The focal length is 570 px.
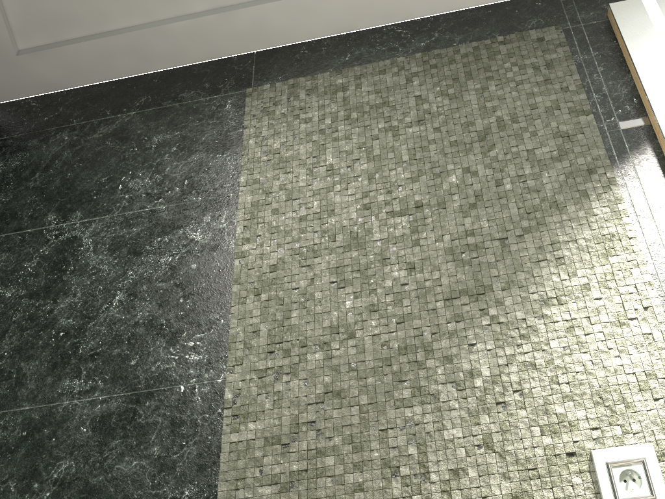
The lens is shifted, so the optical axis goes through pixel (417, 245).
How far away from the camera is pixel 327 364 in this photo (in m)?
1.35

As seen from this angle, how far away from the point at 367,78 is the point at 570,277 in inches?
36.7

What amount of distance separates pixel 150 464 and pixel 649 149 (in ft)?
4.80

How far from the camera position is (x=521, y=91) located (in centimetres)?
168

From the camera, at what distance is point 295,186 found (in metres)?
1.64

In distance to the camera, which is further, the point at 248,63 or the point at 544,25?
the point at 248,63

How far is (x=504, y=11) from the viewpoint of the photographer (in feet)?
6.15

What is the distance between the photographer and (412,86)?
1.77 metres

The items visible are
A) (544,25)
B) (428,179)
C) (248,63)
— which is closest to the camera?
(428,179)

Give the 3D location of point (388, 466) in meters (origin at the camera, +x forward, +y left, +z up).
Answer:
(1.22, 0.06, -0.47)

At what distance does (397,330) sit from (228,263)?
524mm

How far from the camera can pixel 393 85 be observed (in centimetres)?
178

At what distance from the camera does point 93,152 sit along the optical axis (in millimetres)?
1861

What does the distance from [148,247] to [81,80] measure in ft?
2.73

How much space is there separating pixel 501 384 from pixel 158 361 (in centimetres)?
86

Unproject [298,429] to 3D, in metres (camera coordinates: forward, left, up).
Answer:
(1.29, 0.27, -0.42)

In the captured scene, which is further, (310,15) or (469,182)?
(310,15)

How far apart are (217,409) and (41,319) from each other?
2.06ft

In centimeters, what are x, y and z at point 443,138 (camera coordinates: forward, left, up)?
(164, -8, 31)

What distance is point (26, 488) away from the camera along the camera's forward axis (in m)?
1.33

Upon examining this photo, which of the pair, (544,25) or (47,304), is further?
(544,25)

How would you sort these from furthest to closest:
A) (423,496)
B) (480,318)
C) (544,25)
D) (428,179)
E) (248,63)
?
(248,63), (544,25), (428,179), (480,318), (423,496)

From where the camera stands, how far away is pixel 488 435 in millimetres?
1213
